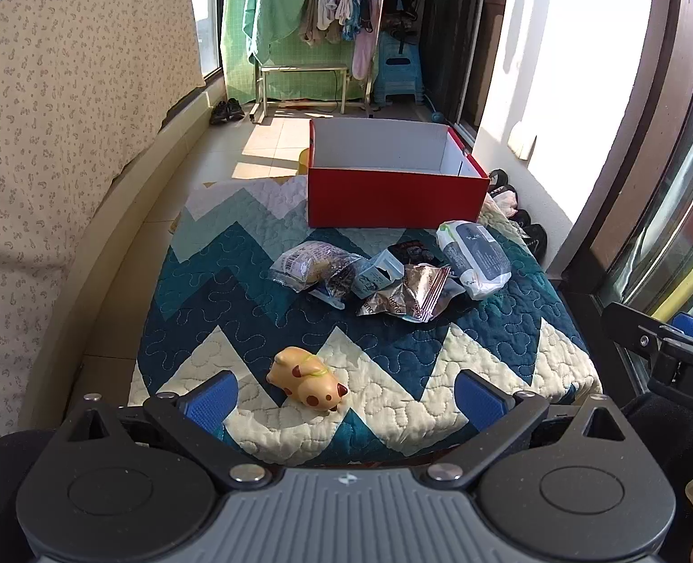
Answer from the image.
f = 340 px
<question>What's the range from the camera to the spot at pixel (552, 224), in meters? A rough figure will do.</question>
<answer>about 0.87 meters</answer>
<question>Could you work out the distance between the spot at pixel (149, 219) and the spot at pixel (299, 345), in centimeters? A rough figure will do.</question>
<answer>about 111 centimeters</answer>
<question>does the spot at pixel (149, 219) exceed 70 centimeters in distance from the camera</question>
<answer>yes</answer>
